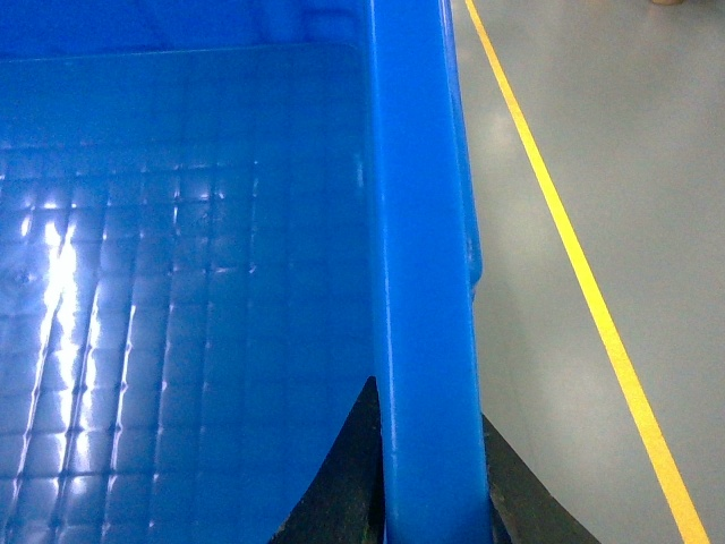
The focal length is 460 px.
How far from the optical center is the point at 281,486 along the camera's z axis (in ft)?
0.695

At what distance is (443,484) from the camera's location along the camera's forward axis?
6.8cm

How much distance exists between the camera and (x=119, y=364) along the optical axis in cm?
23.1

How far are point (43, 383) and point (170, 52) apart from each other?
204 millimetres

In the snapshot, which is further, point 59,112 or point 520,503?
point 59,112

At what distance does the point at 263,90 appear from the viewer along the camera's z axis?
268mm

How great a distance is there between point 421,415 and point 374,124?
0.052 meters

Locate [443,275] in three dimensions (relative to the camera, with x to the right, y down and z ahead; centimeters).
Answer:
(1.2, -0.1, 7.6)

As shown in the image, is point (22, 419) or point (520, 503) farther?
point (22, 419)

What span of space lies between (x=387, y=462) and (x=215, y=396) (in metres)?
0.176

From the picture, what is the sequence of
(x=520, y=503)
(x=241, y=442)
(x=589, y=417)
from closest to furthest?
1. (x=520, y=503)
2. (x=241, y=442)
3. (x=589, y=417)

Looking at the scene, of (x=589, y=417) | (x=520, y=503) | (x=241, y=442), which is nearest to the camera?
(x=520, y=503)

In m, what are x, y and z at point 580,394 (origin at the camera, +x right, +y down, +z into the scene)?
(0.557, 0.300, 1.197)

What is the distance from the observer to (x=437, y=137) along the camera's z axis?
82 mm

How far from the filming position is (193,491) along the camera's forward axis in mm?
213

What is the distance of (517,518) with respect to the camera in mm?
61

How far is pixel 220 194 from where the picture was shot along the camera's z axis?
0.839 feet

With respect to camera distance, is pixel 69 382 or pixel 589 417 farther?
pixel 589 417

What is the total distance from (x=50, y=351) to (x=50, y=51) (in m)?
0.184

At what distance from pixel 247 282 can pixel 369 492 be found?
18.9 centimetres

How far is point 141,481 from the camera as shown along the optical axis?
8.48 inches

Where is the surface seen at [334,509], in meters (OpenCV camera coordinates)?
(-0.005, 0.031, 0.062)

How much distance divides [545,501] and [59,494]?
0.241 metres
